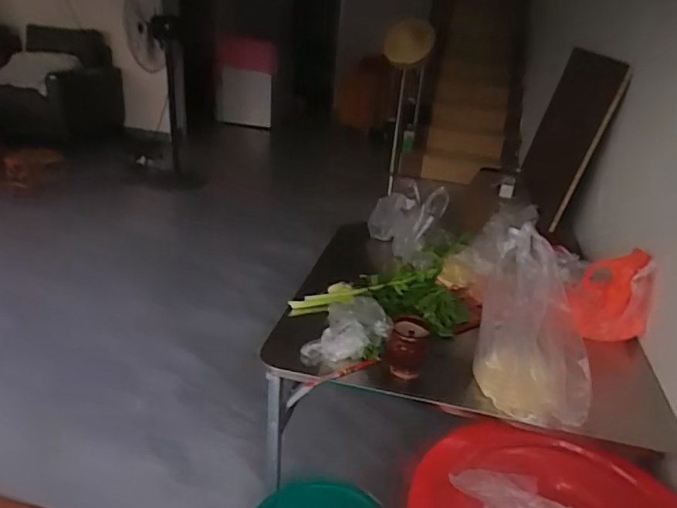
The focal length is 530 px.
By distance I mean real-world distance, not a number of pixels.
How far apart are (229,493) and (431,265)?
887mm

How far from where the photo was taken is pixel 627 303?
1212 millimetres

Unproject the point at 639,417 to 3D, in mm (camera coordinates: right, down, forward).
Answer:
(733, 398, 1285)

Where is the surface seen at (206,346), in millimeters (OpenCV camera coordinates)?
(-503, 352, 2037)

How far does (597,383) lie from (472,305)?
367 mm

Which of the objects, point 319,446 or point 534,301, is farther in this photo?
point 319,446

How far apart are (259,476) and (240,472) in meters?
0.070

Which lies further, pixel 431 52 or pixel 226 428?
pixel 431 52

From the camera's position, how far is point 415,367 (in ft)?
3.691

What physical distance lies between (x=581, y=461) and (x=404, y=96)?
217.9 centimetres

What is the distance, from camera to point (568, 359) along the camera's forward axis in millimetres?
967

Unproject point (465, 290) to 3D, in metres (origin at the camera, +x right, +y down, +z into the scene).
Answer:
(0.326, 0.095, 1.365)

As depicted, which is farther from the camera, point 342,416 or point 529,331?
point 342,416

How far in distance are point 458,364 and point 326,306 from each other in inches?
13.61

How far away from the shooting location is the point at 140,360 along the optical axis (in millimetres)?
2135

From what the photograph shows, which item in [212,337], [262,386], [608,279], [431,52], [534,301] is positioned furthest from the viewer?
[431,52]

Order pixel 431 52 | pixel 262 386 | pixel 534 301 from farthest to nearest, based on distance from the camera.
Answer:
pixel 431 52, pixel 262 386, pixel 534 301

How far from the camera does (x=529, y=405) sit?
102.1 centimetres

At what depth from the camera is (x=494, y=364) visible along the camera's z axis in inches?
41.73

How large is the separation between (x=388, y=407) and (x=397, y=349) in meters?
0.480

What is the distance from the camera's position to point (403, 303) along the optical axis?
1.314 metres

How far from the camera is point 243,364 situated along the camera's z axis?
1.892 metres

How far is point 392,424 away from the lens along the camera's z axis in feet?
5.053
